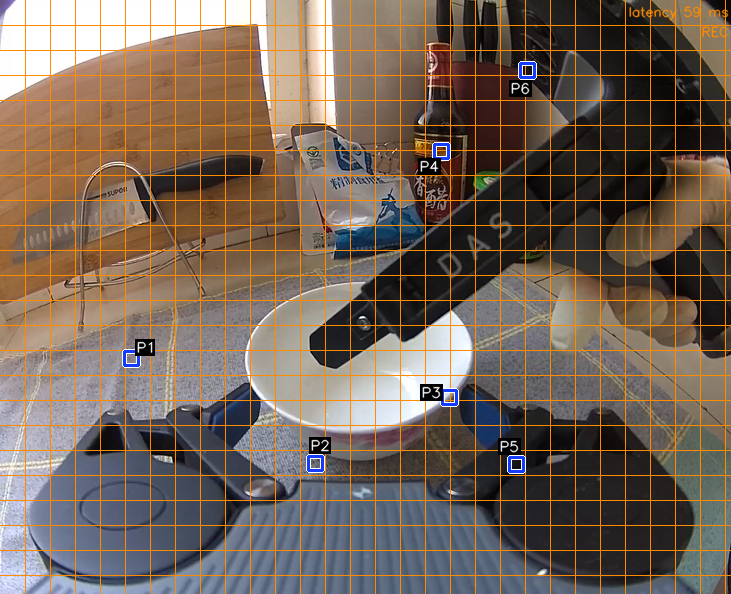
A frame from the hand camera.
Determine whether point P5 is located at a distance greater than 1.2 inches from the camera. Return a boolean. true
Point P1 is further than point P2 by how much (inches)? Around 2.6 inches deeper.
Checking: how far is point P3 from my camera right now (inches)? It's 5.3 inches away.
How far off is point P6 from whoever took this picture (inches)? 5.0 inches or so.
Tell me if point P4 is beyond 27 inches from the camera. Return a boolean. false
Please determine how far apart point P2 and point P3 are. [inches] It comes to 3.2 inches.
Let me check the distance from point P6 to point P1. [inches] Roughly 13.1 inches.
